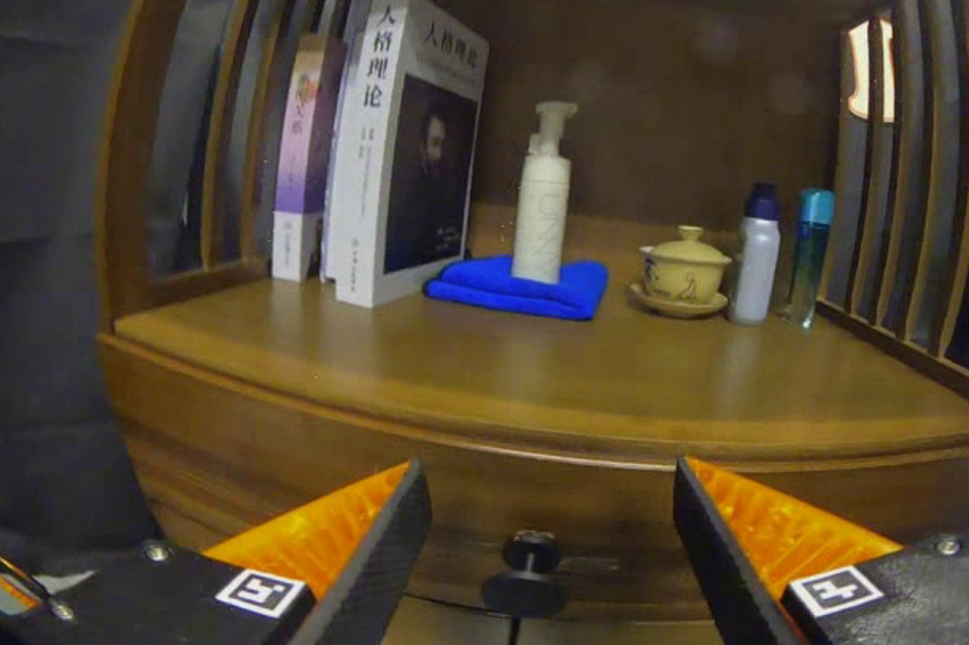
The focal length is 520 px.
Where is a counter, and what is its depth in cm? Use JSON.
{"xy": [567, 380], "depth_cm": 27.2}
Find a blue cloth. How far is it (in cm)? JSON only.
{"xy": [520, 289], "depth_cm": 40.8}
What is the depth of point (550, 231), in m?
0.447
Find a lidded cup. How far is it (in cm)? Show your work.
Location: (685, 269)
Endpoints: (642, 266), (725, 276)
Apparent size = √((725 - 642)² + (276 - 266)²) = 84 px
Physical size ≈ 7.2 cm
Distance = focal length × physical size / apparent size = 520 × 7.2 / 84 = 44.6 cm
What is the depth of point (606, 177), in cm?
54.3
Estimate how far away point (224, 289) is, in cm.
34.2
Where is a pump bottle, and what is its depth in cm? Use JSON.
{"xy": [544, 197], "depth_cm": 44.1}
